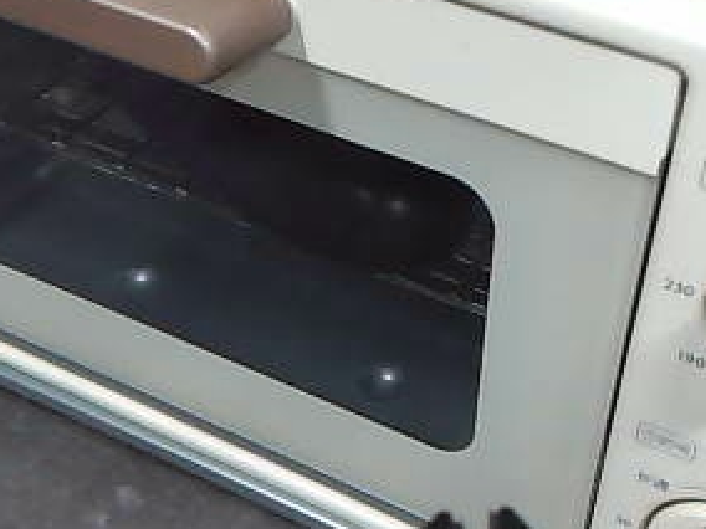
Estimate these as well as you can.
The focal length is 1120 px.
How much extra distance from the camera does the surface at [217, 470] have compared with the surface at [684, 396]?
by 12.3 cm

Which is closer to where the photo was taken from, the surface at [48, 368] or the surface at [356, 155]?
The nearer one is the surface at [356, 155].

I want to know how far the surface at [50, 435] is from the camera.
Around 38.5 cm.

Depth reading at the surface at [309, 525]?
The camera is 34.6 cm from the surface at [309, 525].

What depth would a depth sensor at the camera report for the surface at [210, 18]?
It's roughly 21.1 cm from the lens.

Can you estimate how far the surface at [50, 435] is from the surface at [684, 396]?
Somewhere around 23.2 cm.

